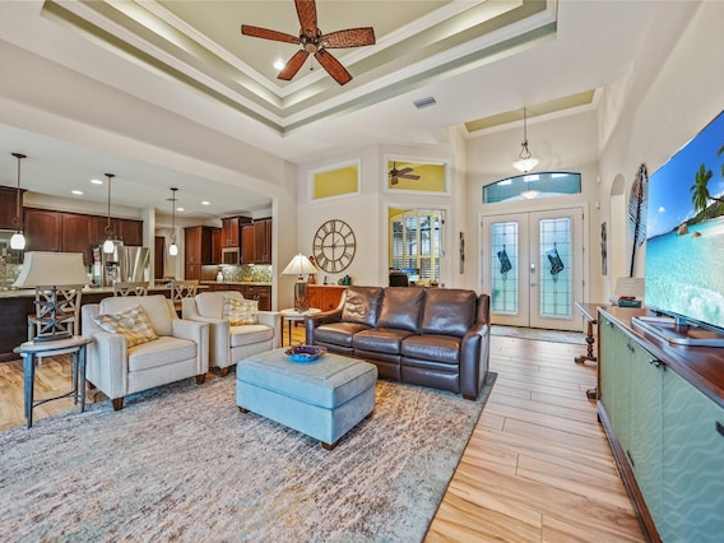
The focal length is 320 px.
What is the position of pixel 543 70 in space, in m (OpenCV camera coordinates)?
(1.95, -2.16, 3.49)

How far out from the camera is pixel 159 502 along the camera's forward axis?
5.25 ft

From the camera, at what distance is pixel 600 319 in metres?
2.46

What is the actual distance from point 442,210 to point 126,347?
4.97 metres

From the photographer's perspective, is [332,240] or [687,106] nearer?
[687,106]

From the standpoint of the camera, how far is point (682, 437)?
3.52 ft

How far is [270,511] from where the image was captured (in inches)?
61.0

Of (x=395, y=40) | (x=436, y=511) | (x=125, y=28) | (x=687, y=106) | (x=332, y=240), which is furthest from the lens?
(x=332, y=240)

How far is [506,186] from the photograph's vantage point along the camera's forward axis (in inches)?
258

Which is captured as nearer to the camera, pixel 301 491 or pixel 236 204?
pixel 301 491

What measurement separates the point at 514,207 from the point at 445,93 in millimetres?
3247

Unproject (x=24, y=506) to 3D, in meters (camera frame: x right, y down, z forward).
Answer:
(-1.65, 1.15, 1.56)

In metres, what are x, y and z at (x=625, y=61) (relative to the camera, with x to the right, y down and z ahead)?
(2.71, -2.16, 3.35)

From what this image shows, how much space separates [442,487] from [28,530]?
1.95m

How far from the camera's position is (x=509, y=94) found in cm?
396

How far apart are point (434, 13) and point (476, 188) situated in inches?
149

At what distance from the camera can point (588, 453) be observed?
208 cm

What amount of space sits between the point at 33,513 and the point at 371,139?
5.42 m

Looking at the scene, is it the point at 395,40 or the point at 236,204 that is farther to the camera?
the point at 236,204

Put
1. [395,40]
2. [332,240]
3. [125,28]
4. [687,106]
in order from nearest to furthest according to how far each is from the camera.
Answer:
[687,106] < [125,28] < [395,40] < [332,240]

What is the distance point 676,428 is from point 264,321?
3660mm

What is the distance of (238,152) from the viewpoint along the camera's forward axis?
5.33 m

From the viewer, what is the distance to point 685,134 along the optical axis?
232 centimetres
